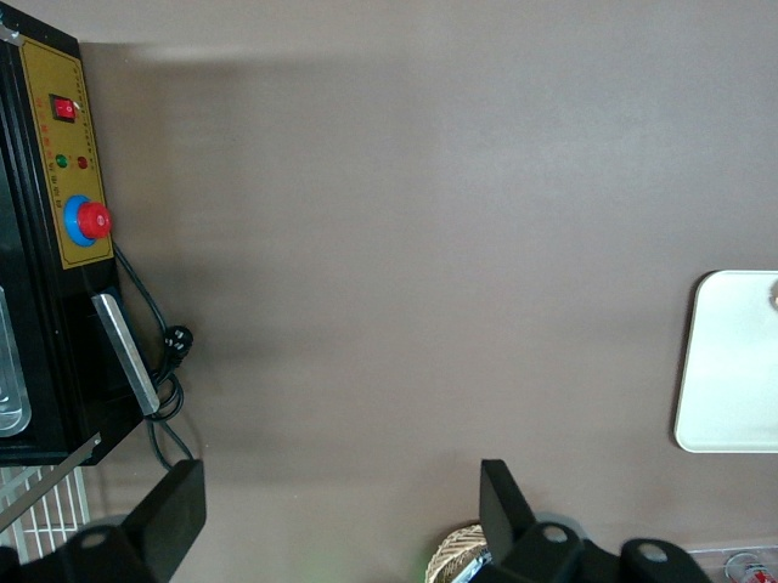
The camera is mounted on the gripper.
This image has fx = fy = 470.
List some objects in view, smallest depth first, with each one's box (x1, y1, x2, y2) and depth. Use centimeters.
- black electrical control box: [0, 2, 142, 466], 46.5 cm
- white plastic tray: [675, 271, 778, 452], 62.9 cm
- wicker basket: [425, 525, 486, 583], 64.9 cm
- white wire rack: [0, 466, 90, 564], 65.5 cm

